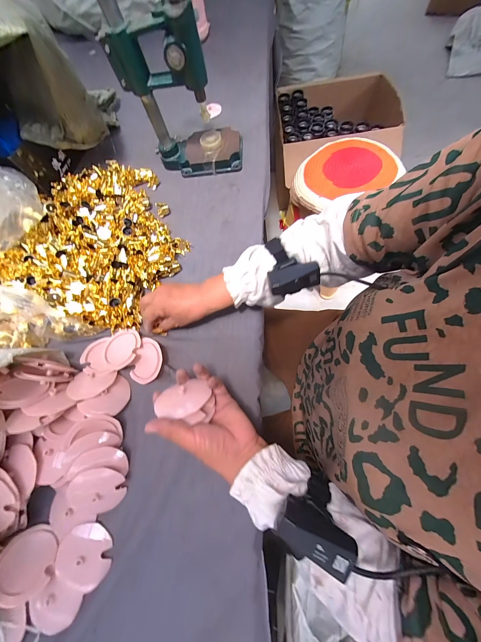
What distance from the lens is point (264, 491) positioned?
0.248 metres

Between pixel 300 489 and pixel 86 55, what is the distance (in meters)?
1.533

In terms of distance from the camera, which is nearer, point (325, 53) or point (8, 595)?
point (8, 595)

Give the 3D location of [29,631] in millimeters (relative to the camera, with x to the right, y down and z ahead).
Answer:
(-283, 415, 314)

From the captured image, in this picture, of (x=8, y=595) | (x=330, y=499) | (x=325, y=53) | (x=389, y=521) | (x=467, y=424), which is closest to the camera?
(x=467, y=424)

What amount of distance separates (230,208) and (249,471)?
1.619 ft

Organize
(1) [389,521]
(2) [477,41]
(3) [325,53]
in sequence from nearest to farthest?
(1) [389,521] → (3) [325,53] → (2) [477,41]

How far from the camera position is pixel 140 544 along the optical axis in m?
0.328

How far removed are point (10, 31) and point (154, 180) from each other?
0.279 meters

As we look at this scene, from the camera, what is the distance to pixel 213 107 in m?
0.645

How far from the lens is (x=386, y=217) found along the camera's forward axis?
0.247 m

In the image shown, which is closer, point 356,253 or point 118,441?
point 356,253

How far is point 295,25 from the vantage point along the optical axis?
1114mm

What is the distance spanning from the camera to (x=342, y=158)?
0.742 meters

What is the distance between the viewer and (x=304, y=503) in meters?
0.230

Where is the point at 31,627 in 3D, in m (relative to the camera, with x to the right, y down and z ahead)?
(-0.281, 0.411, 0.315)

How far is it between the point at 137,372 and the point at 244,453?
0.778 feet

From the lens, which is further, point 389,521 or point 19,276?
point 19,276

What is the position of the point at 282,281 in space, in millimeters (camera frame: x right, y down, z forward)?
(54, -53, 306)

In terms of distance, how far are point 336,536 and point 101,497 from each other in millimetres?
317

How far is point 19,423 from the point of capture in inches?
13.10

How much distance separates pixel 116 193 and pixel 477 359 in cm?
68.9

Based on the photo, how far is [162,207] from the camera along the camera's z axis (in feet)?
1.717
